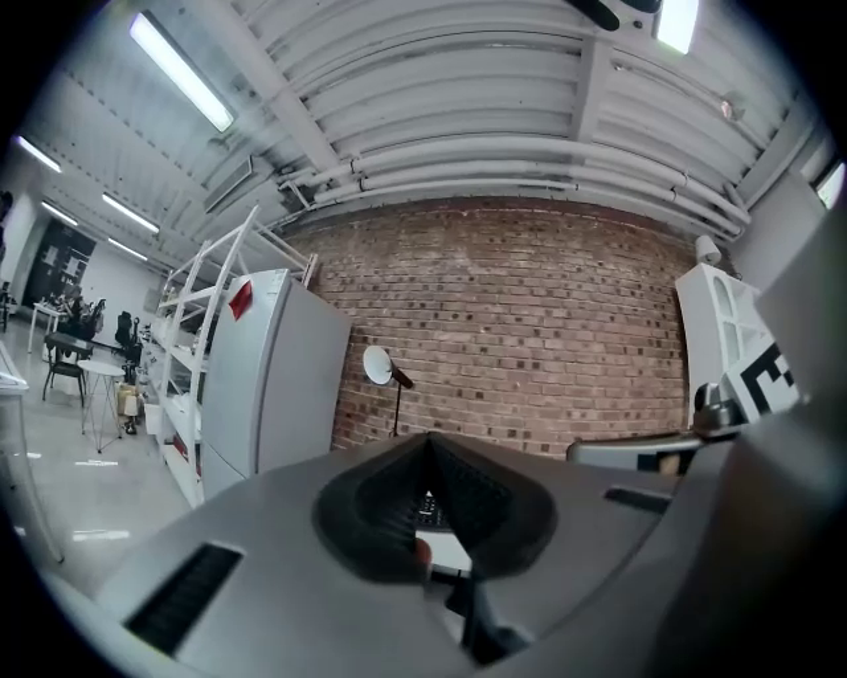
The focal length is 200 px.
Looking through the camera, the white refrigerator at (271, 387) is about 25.9 inches away.
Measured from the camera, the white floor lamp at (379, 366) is 29.6 inches away.
